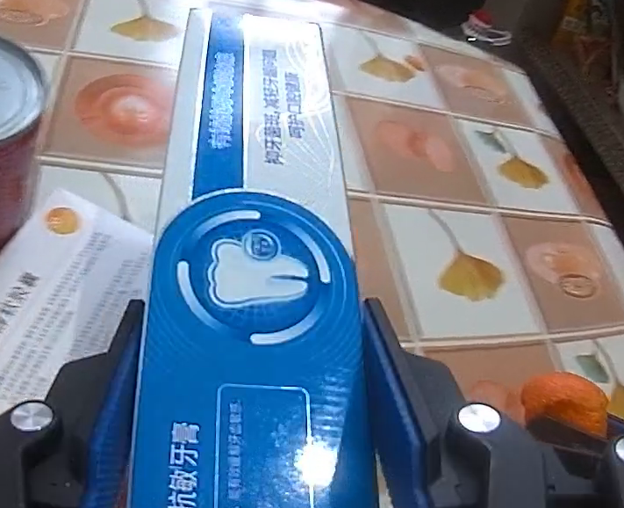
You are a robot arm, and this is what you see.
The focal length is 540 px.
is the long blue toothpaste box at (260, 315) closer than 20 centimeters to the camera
yes
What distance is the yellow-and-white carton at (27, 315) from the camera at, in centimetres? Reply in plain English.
The image puts the yellow-and-white carton at (27, 315) at a depth of 18.2 centimeters.
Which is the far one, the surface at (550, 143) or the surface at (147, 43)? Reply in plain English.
Out of the surface at (550, 143) and the surface at (147, 43), the one further from the camera is the surface at (550, 143).
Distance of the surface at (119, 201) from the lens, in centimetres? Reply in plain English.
From the lens, the surface at (119, 201) is about 27.2 centimeters away.
